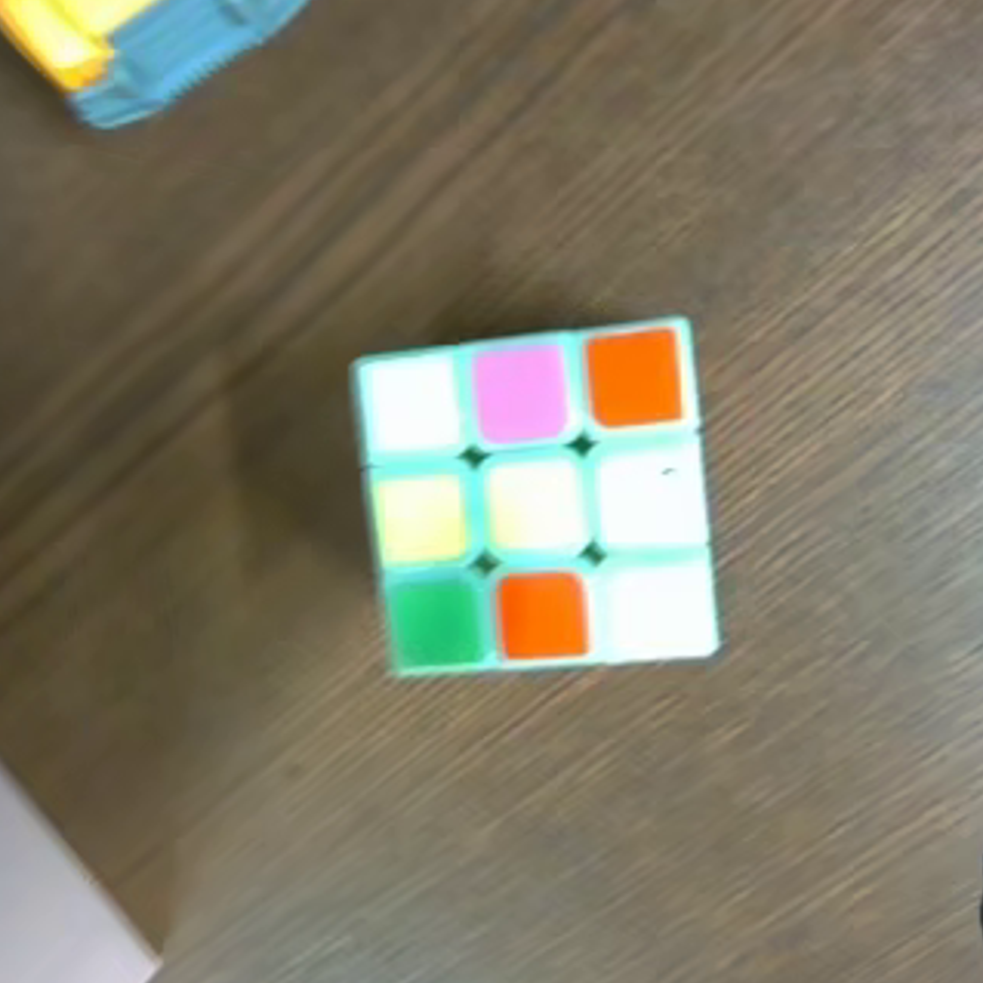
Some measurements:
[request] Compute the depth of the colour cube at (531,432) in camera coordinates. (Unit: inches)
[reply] 6.5
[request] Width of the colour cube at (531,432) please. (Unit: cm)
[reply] 5.5
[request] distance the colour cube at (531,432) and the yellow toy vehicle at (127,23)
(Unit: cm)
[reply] 11.0
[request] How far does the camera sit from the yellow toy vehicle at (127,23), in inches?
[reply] 7.4
